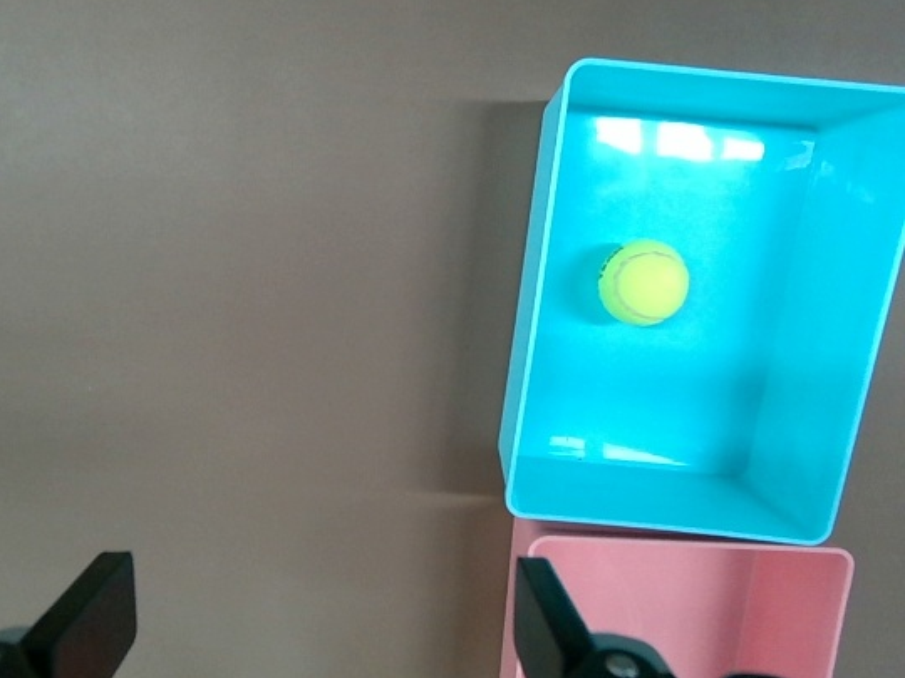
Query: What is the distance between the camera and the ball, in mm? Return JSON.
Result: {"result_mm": 480}
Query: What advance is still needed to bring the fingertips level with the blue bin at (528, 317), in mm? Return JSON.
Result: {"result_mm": 318}
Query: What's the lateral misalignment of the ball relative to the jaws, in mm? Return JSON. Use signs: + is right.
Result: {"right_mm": 215}
